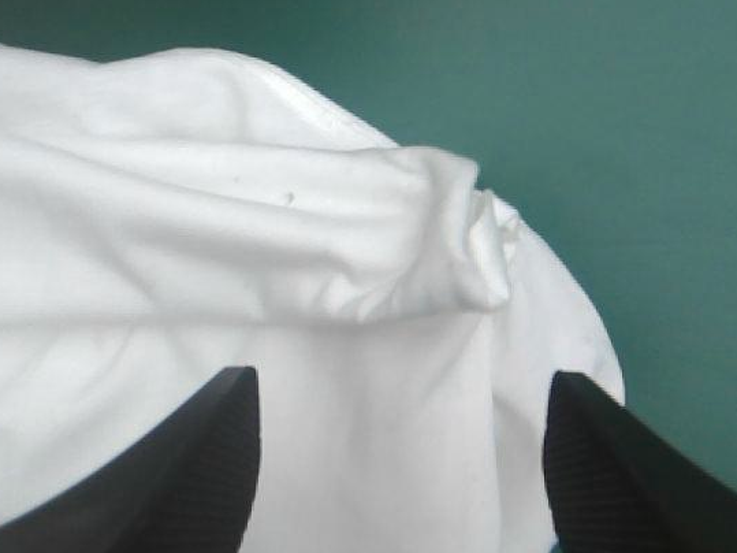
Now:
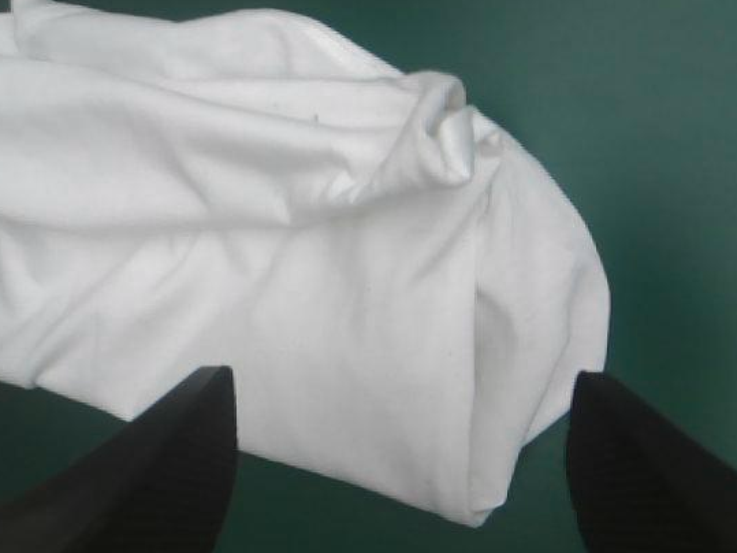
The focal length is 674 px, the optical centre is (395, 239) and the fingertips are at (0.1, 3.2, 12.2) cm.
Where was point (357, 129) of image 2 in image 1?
[351, 219]
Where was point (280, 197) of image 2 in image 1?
[253, 295]
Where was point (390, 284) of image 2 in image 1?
[398, 400]
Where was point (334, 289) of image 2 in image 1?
[323, 401]
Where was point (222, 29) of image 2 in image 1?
[156, 73]
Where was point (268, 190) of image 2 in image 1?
[237, 288]
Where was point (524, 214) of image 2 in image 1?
[539, 307]
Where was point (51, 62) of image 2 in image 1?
out of view
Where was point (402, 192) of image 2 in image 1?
[427, 312]
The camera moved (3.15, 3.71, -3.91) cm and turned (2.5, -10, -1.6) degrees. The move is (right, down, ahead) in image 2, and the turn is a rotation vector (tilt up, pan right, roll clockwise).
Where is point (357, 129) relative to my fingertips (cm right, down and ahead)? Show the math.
Match in image 1: (351, 219)
Lens distortion: small
Corrected for the turn = (351, 219) rotated by (-2.5, 10, 1.6) degrees = (469, 249)
Shift in y = 249 − 129 = 120 px
Pixels from centre = 249 − 239 = 10 px
Depth = (focal length × move down − pixels from centre × move ahead) ÷ shift = (674 × 3.71 − 10 × (-3.91)) ÷ 120 = (2500.54 − (-39.1)) ÷ 120 = 2539.64 ÷ 120 = 21.2 cm
Right of the camera = (x − centre x) × depth ÷ focal length = (357 − 395) × 21.2 ÷ 674 = -1.2 cm
Down from the camera = (y − centre y) × depth ÷ focal length = (129 − 239) × 21.2 ÷ 674 = -3.5 cm
Offset = (right, down, depth) − fingertips = (-1.2, -3.5, 21.2) − (0.1, 3.2, 12.2) = (-1.3, -6.7, 9.0) cm
If I closed now, would that point be between the fingertips? no
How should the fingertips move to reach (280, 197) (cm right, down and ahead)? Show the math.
Match in image 1: (253, 295)
Lens distortion: small
Corrected for the turn = (253, 295) rotated by (-2.5, 10, 1.6) degrees = (370, 321)
Shift in y = 321 − 197 = 124 px
Pixels from centre = 321 − 239 = 82 px
Depth = (focal length × move down − pixels from centre × move ahead) ÷ shift = (674 × 3.71 − 82 × (-3.91)) ÷ 124 = (2500.54 − (-320.62)) ÷ 124 = 2821.16 ÷ 124 = 22.8 cm
Right of the camera = (x − centre x) × depth ÷ focal length = (280 − 395) × 22.8 ÷ 674 = -3.9 cm
Down from the camera = (y − centre y) × depth ÷ focal length = (197 − 239) × 22.8 ÷ 674 = -1.4 cm
Offset = (right, down, depth) − fingertips = (-3.9, -1.4, 22.8) − (0.1, 3.2, 12.2) = (-4.0, -4.6, 10.6) cm
If I closed now, would that point be between the fingertips? no
